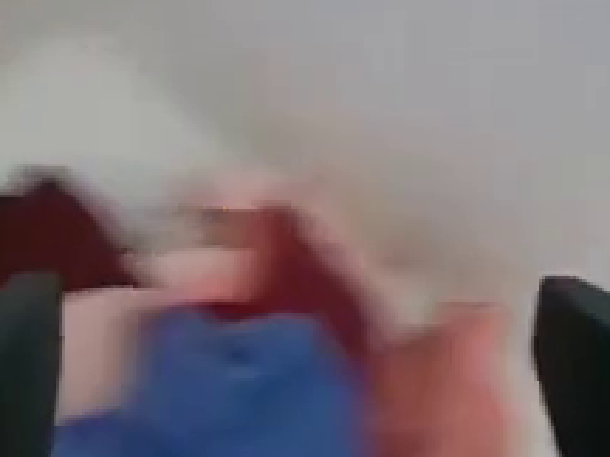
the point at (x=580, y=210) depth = 349 millimeters
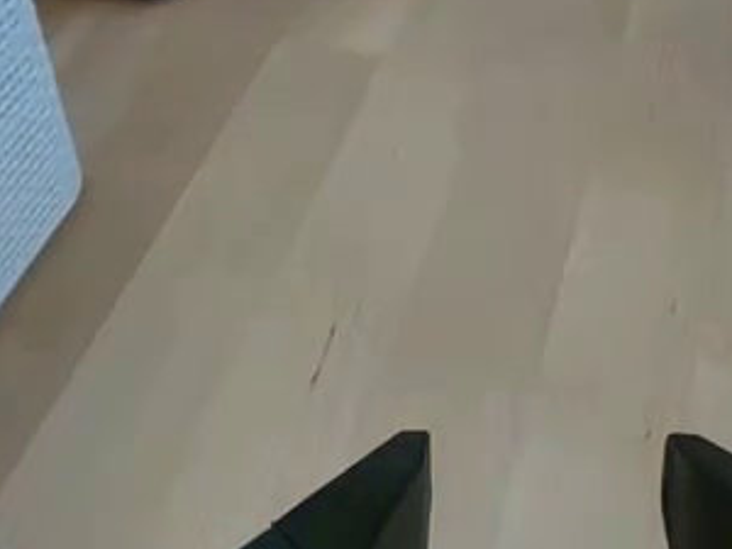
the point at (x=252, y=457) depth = 229 millimeters
